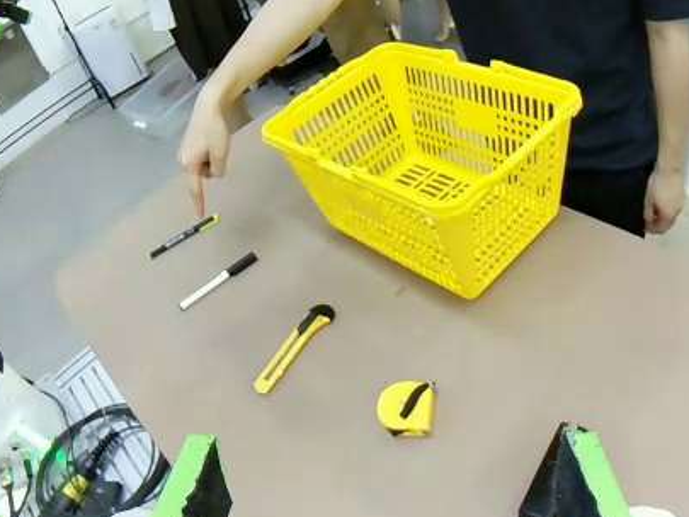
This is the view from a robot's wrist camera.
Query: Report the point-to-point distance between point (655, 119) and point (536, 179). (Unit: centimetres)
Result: 31.8
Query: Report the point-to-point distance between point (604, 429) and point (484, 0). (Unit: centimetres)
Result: 58.9
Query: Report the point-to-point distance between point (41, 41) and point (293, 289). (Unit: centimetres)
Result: 387.9
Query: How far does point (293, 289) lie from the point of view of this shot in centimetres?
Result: 85.0
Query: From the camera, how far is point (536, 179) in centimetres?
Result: 68.1
